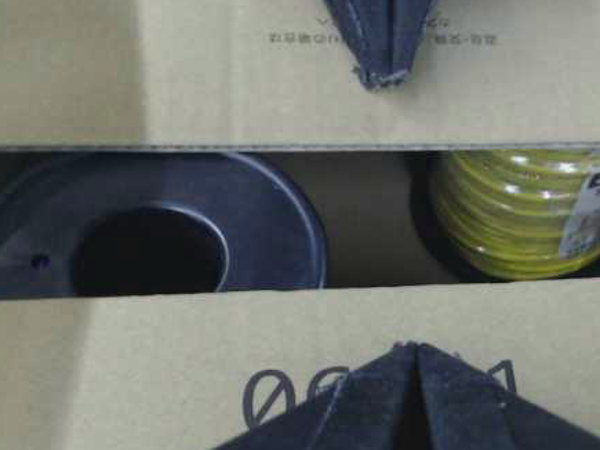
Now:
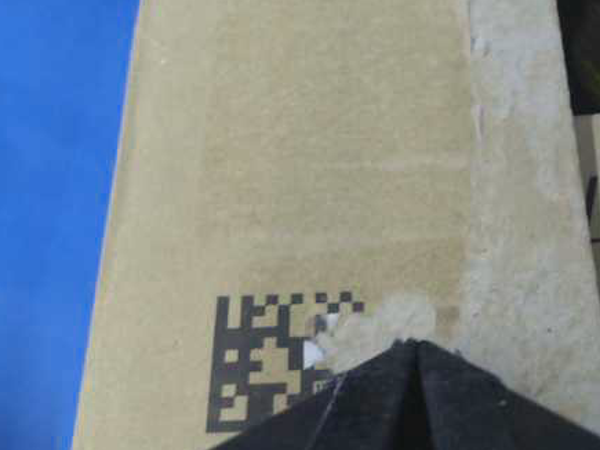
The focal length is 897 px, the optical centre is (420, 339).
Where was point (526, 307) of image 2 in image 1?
out of view
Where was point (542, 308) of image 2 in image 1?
out of view
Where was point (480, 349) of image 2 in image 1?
out of view
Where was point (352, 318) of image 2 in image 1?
out of view
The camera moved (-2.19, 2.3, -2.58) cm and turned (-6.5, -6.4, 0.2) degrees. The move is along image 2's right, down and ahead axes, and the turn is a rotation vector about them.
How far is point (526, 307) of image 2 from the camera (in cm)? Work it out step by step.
Same point in image 1: out of view, so can't triangulate
Depth: about 17.7 cm
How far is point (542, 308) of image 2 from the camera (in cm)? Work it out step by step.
Same point in image 1: out of view, so can't triangulate
Depth: about 17.6 cm
